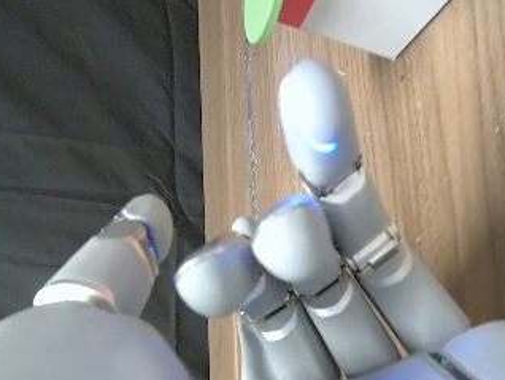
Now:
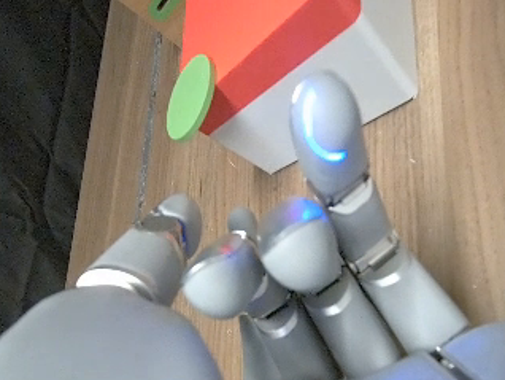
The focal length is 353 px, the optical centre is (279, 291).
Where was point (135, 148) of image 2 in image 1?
[239, 108]
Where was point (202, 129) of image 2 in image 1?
[286, 22]
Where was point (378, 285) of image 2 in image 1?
moved
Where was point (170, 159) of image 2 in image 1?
[272, 104]
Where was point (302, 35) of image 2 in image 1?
out of view
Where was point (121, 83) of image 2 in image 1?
[218, 47]
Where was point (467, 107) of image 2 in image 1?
out of view
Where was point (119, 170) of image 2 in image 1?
[229, 138]
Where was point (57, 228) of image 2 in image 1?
[190, 212]
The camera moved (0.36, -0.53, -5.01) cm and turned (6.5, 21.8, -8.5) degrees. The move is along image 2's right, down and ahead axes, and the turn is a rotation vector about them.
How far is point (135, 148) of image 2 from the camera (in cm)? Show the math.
In image 1: (239, 108)
Lens distortion: small, but non-square pixels can throw off triangulation
Depth by eye ≈ 47.5 cm
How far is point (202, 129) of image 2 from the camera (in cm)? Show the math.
In image 1: (286, 22)
Lens distortion: small, but non-square pixels can throw off triangulation
Depth by eye ≈ 21.5 cm
